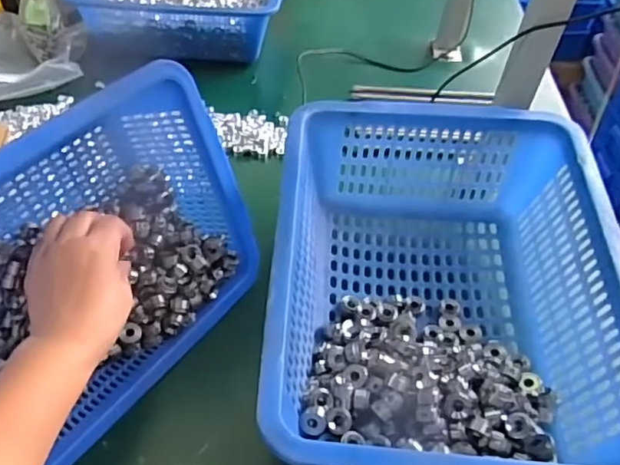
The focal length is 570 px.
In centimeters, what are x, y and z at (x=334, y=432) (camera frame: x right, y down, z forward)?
(1.8, 14.9, 41.5)

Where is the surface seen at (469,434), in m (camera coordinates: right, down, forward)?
(0.119, 0.153, 0.429)

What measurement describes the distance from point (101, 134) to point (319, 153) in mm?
212

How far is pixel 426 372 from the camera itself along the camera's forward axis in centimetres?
44.7

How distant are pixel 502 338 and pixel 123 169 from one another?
0.38 m

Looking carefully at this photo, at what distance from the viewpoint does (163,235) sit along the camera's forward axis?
0.52m

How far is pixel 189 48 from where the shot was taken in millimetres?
837

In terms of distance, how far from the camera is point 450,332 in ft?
1.71

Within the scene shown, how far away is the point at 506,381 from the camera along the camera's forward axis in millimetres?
469

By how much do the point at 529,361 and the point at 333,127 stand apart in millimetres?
277

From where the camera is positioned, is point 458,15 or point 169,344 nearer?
point 169,344

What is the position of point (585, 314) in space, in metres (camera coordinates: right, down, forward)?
(0.215, 0.065, 0.464)

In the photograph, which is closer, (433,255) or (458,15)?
(433,255)

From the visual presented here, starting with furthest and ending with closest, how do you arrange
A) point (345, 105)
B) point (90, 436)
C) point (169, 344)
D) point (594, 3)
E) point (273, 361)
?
point (594, 3), point (345, 105), point (169, 344), point (90, 436), point (273, 361)

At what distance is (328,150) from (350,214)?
2.86 inches

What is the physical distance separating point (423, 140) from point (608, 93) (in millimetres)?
1786

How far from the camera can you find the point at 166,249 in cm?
52.5

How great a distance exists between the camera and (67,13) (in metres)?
0.90

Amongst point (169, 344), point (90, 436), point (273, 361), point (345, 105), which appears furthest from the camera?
point (345, 105)

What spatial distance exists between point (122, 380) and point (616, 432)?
0.38 m

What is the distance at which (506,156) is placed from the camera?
58.2 centimetres

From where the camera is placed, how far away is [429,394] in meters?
0.42

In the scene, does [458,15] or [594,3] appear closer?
[458,15]
